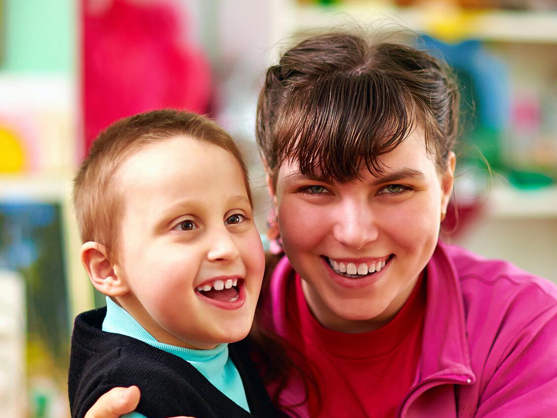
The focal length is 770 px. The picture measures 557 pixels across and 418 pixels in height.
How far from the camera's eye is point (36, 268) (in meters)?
1.97

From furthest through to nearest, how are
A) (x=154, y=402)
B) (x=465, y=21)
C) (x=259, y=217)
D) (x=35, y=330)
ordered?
(x=465, y=21)
(x=35, y=330)
(x=259, y=217)
(x=154, y=402)

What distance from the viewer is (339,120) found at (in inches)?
36.7

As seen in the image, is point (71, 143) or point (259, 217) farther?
point (71, 143)

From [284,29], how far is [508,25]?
742 millimetres

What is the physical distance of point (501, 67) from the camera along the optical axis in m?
2.40

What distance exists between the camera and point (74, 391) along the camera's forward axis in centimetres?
93

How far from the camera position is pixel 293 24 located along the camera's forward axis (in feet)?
7.15

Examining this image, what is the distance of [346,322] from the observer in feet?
3.61

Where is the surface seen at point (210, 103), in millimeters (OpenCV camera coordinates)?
(-201, -313, 2326)

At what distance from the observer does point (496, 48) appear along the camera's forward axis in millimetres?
2601

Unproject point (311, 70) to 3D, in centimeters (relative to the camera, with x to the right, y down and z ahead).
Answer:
(4, -18, 101)

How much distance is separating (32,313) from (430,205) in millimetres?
1275

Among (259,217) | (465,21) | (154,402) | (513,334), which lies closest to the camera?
(154,402)

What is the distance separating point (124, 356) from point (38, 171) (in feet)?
4.35

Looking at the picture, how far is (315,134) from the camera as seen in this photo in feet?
3.09

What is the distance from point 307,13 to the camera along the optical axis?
87.1 inches

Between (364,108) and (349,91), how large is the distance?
3 cm

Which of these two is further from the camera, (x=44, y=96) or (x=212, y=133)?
(x=44, y=96)

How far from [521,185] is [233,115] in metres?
0.95

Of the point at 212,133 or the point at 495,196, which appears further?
the point at 495,196

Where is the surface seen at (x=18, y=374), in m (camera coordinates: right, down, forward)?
(-0.62, 0.40, 1.92)

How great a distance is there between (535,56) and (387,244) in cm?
195
